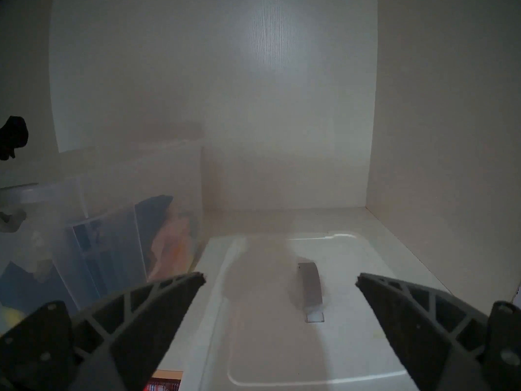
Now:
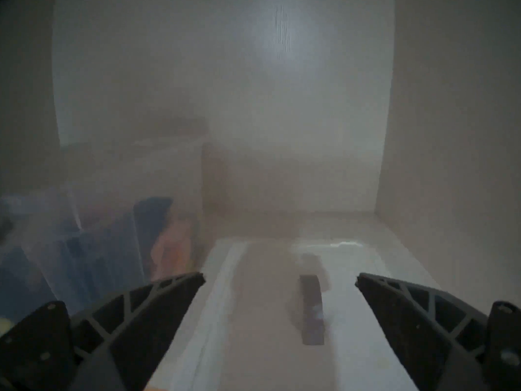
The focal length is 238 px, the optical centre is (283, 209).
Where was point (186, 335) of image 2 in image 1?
[195, 321]
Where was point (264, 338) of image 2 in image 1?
[269, 318]
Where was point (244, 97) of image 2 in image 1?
[238, 100]
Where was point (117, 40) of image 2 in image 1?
[113, 46]
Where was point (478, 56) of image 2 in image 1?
[454, 56]
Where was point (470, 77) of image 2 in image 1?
[448, 76]
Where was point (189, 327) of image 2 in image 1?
[198, 313]
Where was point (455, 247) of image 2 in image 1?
[440, 232]
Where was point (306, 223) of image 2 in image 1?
[301, 219]
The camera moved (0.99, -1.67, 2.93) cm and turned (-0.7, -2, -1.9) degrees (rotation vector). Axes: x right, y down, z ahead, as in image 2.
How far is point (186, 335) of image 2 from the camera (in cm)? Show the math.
Match in image 1: (195, 321)
Lens distortion: too large to triangulate
Depth by eye ≈ 28.5 cm
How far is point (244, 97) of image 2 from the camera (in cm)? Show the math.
Match in image 1: (238, 100)
Lens distortion: small
Corrected for the turn = (238, 100) rotated by (0.7, 2, 1.9) degrees = (250, 96)
Disparity in x = 250 - 244 = 6 px, too small to triangulate
Depth by eye ≈ 58.4 cm
